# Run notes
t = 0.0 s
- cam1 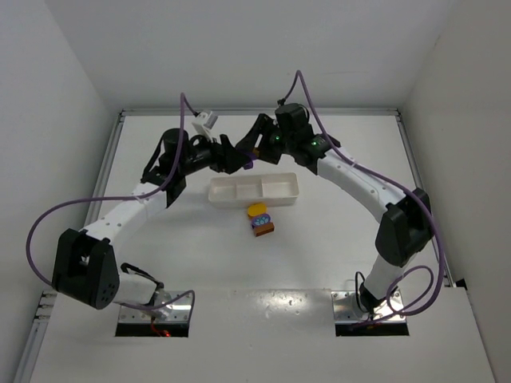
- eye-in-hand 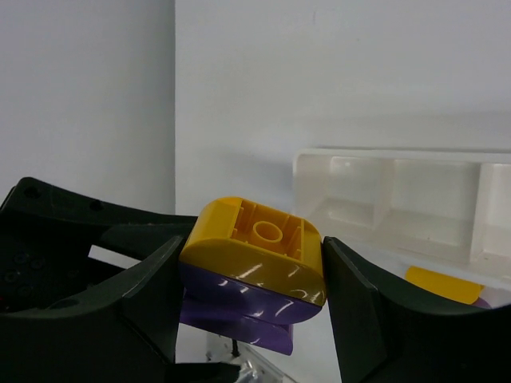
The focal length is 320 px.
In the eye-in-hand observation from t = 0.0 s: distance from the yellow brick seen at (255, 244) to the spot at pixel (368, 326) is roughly 5.3 cm
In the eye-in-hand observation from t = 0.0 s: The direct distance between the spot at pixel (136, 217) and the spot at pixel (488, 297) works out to 31.0 cm.
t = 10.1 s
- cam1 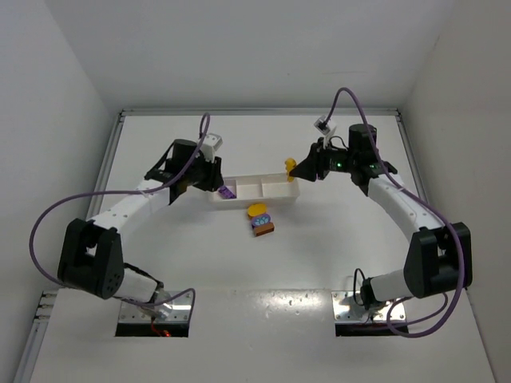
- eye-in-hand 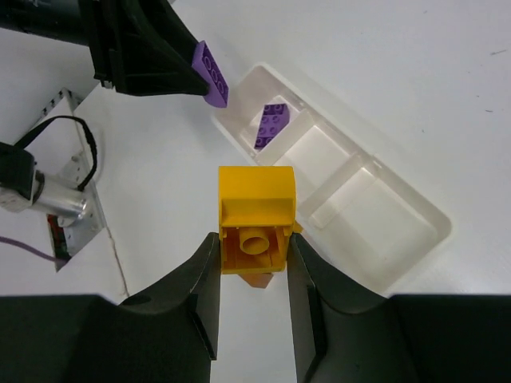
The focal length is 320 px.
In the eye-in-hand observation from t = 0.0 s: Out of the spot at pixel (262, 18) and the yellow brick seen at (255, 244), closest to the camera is the yellow brick seen at (255, 244).
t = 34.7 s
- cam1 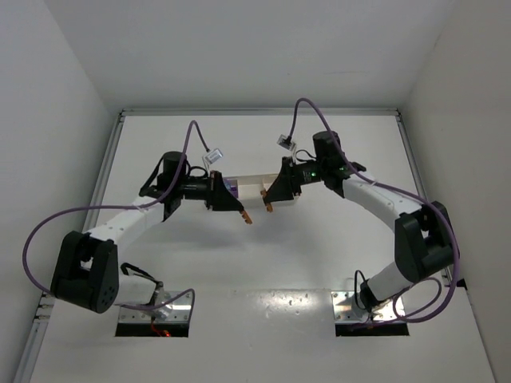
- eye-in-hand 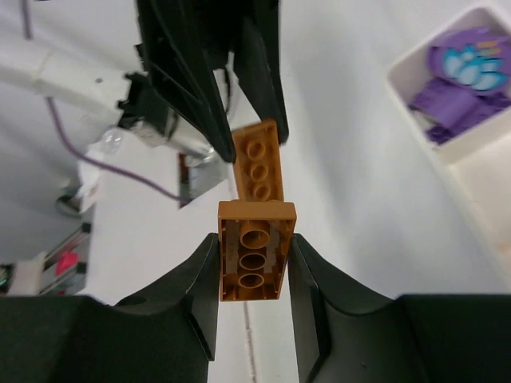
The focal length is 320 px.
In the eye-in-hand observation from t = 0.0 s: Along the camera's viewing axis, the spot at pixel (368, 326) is 8.5 cm out.
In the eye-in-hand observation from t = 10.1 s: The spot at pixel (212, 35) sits 54.8 cm from the camera.
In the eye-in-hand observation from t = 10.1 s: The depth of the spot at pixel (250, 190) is 12.5 cm.
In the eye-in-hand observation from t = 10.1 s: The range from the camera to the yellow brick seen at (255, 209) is 12.7 cm.
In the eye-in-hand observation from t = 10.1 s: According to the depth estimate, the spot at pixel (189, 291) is 8.2 cm from the camera.
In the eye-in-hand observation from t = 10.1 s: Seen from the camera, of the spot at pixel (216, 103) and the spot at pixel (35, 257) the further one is the spot at pixel (35, 257).
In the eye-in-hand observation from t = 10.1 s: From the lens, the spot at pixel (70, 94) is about 74.9 cm away.
